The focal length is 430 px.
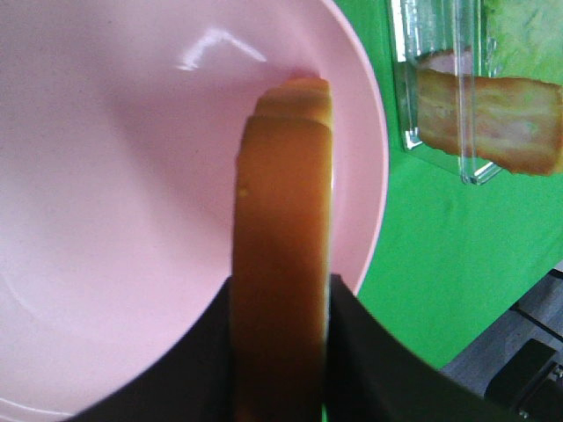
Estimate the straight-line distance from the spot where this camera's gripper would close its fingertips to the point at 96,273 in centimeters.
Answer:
8.9

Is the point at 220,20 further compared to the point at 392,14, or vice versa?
the point at 392,14

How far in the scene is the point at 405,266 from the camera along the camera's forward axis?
11.90 inches

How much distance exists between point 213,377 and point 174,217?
0.119 metres

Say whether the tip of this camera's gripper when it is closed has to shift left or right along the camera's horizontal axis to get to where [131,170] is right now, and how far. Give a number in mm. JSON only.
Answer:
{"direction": "left", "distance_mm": 57}

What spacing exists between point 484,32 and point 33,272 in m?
0.266

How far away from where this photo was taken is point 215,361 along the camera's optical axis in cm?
7.8

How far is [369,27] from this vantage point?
219 millimetres

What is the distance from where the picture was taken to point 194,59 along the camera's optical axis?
0.170 metres

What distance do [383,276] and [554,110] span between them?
151mm

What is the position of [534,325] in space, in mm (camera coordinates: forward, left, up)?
(2406, -1398, -736)

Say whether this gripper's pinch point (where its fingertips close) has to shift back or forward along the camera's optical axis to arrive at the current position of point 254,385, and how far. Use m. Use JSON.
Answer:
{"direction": "back", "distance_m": 0.042}

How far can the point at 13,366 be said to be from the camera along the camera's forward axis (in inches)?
6.26

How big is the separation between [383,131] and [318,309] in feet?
0.462

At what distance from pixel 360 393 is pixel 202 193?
134mm

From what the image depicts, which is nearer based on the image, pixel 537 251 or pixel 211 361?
pixel 211 361

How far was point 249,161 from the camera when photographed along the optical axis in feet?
0.247

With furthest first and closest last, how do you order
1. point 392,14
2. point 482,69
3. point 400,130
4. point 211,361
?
point 482,69, point 400,130, point 392,14, point 211,361

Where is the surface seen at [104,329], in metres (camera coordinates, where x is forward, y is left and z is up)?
(0.180, 0.072, -0.057)

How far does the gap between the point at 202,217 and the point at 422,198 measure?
0.161 meters

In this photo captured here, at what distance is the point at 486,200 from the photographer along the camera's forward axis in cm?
33.9

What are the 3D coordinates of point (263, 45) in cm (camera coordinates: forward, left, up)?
(18.1, 0.7, 6.1)

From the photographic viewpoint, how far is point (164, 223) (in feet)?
0.604

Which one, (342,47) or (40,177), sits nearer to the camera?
(40,177)

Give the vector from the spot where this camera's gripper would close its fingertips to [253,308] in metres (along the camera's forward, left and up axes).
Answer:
(-0.044, 0.004, 0.011)

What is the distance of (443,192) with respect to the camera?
303mm

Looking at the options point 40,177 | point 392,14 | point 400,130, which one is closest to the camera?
point 40,177
